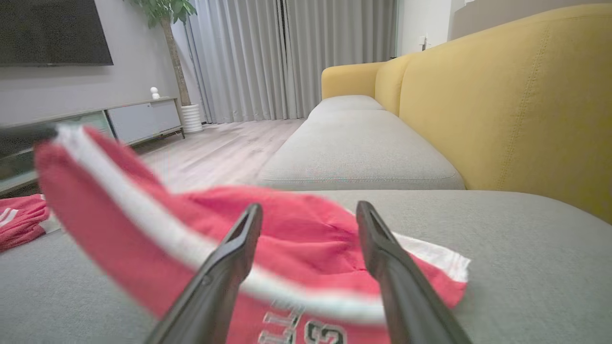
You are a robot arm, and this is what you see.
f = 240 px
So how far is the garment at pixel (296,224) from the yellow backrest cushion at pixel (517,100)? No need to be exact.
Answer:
52 cm.
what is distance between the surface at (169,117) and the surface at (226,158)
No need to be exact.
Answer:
127 cm.
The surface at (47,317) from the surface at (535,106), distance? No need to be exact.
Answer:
79 cm.
